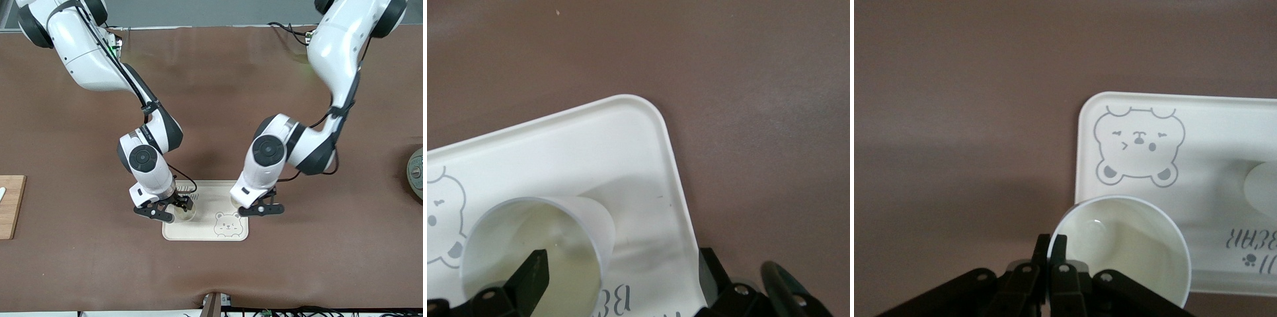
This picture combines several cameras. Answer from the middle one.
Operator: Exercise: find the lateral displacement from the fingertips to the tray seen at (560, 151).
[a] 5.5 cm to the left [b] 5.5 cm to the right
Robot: a
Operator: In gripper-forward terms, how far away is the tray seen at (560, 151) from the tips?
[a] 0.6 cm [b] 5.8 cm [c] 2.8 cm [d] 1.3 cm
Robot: b
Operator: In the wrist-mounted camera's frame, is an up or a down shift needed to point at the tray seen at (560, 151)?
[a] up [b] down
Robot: a
